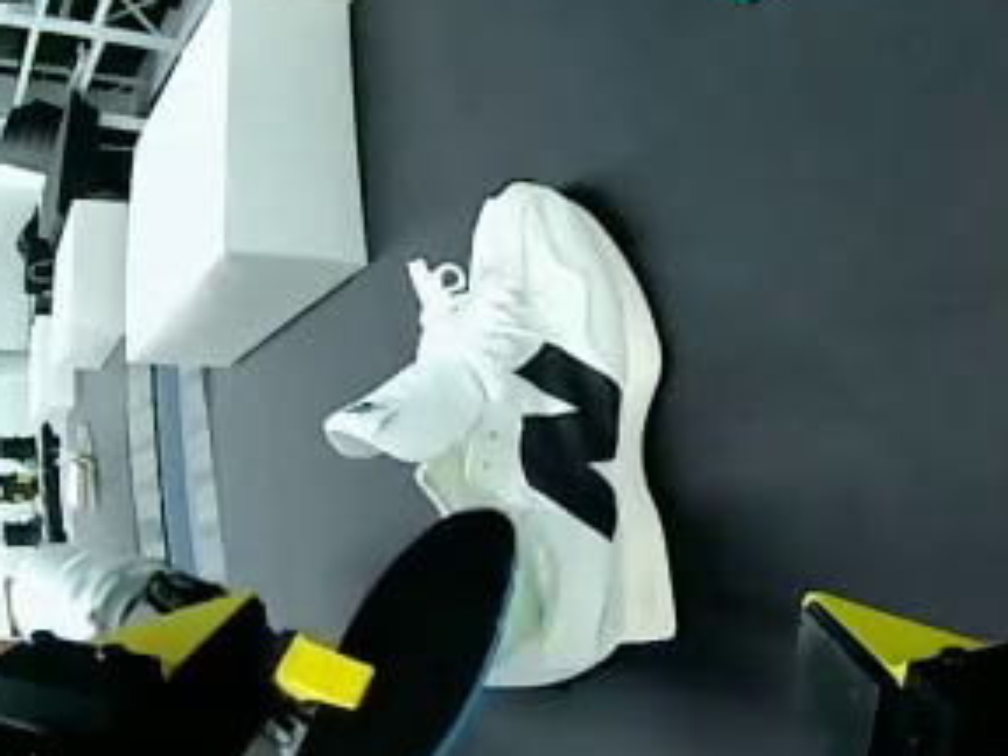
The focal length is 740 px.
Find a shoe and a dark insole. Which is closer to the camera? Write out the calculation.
Shoe: pixel (519, 407), depth ~ 37.4 cm
Dark insole: pixel (425, 624), depth ~ 29.8 cm
Compare the depths: 29.8 < 37.4
Closer to the camera: dark insole
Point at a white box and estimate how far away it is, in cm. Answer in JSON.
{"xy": [246, 162], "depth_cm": 58.2}
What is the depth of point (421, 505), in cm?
57.7
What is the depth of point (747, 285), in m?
0.37
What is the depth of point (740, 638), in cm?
36.2
